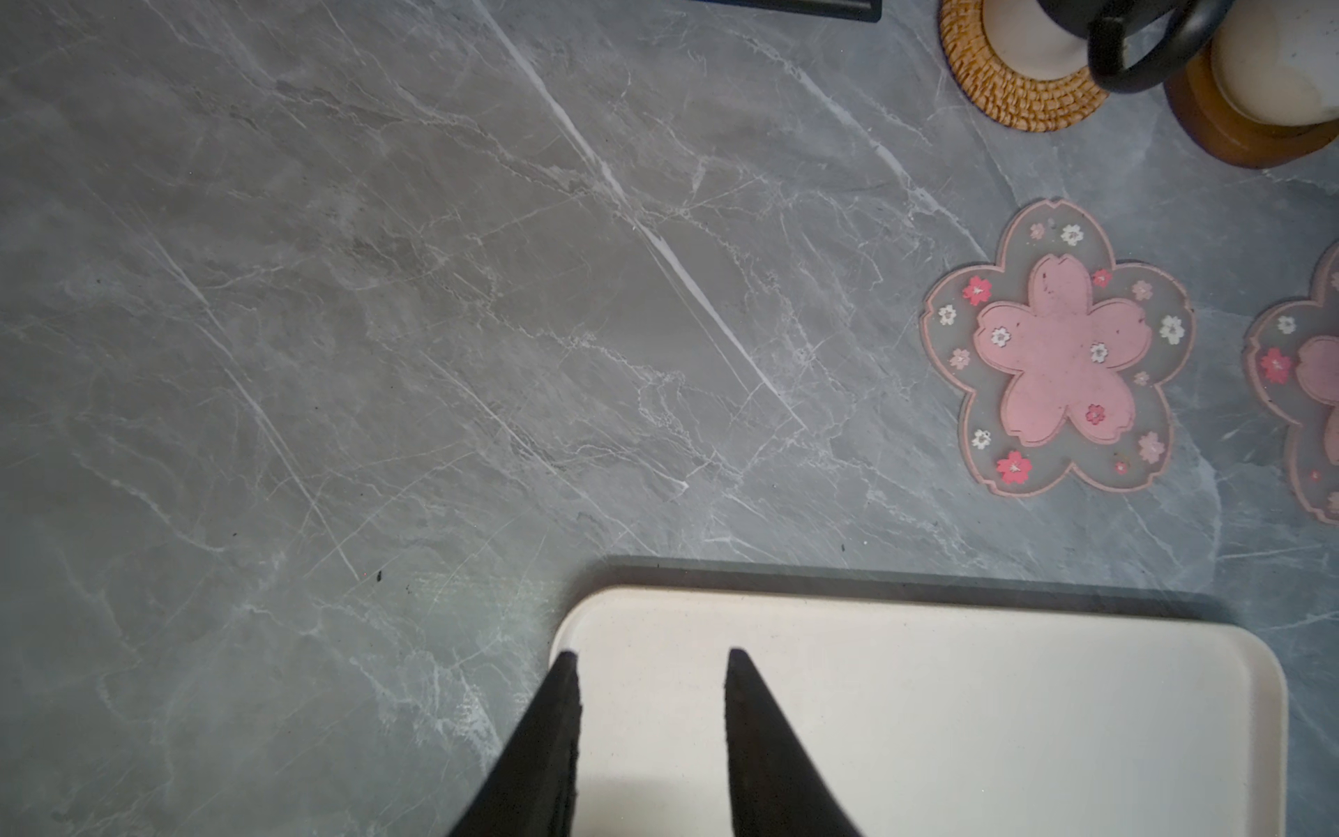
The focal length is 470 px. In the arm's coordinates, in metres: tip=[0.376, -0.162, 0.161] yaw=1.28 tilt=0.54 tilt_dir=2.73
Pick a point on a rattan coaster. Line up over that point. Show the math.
Rattan coaster: at (1025, 102)
Spot straight below the gripper: (627, 539)
Offset right in the image ~ 0.219 m
Offset up in the image ~ 0.219 m
Image right, in the arm's axes = (cos(yaw), sin(yaw)) = (cos(1.28), sin(1.28)) = (0.287, 0.958)
Image up, in the arm's axes = (-sin(yaw), cos(yaw)) = (-0.958, 0.287)
Move = offset right * image right + offset up * image up = 0.219 * (0.287, 0.958) + 0.219 * (-0.958, 0.287) = (-0.147, 0.273) m
Target = tip + move = (0.376, -0.162) + (-0.147, 0.273) = (0.229, 0.111) m
Distance to move = sqrt((-0.147)**2 + 0.273**2) = 0.310 m
Already lined up (within 0.02 m)? 0.310 >= 0.02, so no
